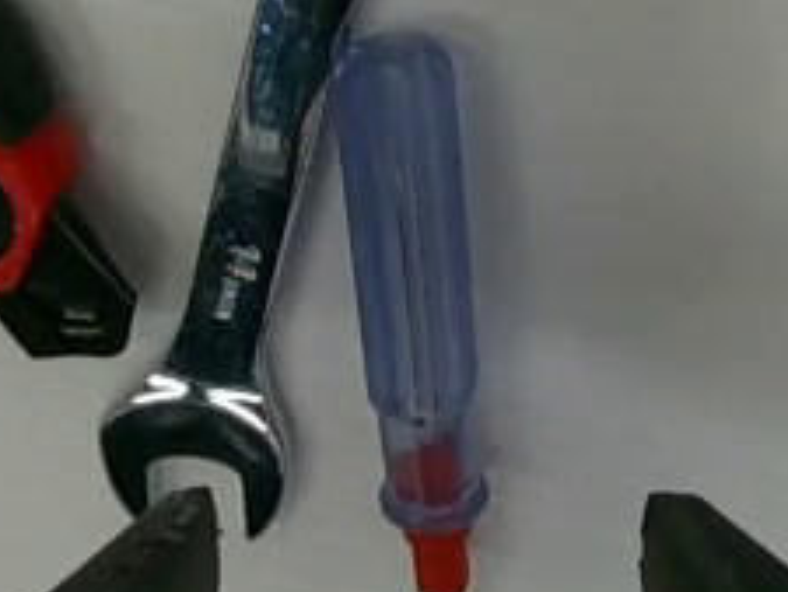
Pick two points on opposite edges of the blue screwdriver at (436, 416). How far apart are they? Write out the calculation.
Actual span: about 1.3 cm
Edges: (378, 422), (475, 413)
Span in the image = sqrt((475 - 378)^2 + (422 - 413)^2) = 97 px
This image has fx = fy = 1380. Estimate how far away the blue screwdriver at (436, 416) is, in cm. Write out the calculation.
Distance = focal length * actual span / span in the image = 1380 * 1.3 / 97 = 18.5 cm
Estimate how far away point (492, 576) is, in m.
0.211
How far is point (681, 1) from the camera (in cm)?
16.6
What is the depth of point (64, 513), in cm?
21.8
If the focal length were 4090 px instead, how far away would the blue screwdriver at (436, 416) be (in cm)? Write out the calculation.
Distance = focal length * actual span / span in the image = 4090 * 1.3 / 97 = 54.8 cm
